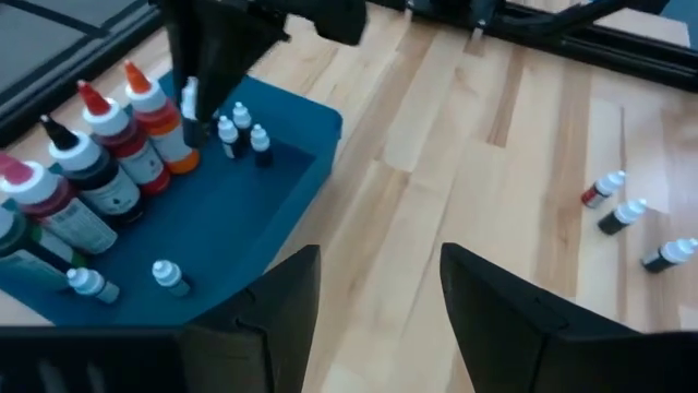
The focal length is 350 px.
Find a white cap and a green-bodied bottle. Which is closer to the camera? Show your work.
White cap: pixel (628, 212), depth ≈ 32.4 cm
Green-bodied bottle: pixel (37, 257), depth ≈ 24.8 cm
Compare the depths: 24.8 < 32.4
Closer to the camera: green-bodied bottle
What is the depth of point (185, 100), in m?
0.236
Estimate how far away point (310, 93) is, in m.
0.438
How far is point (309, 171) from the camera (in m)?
0.300
